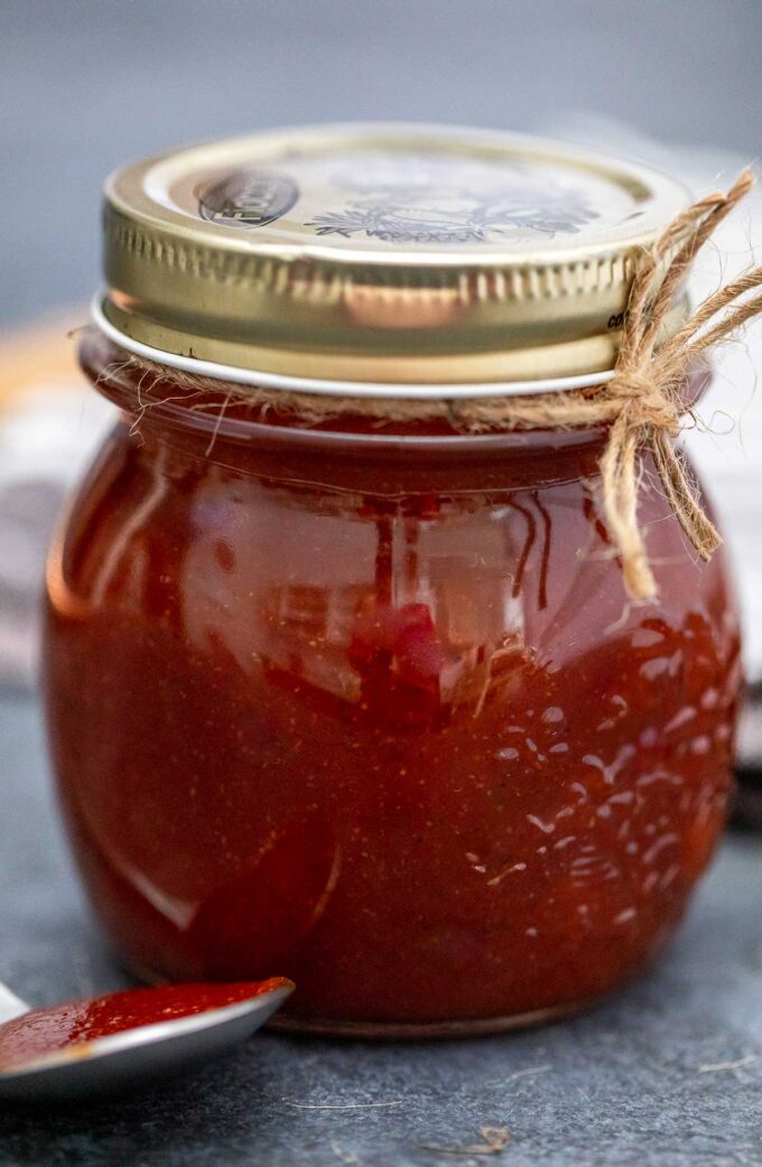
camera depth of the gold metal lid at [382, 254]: 10.0 in
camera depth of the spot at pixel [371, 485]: 10.3 in
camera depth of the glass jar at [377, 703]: 10.4 in
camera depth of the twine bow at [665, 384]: 10.4 in
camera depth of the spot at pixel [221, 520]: 10.6 in
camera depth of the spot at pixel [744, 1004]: 11.9 in
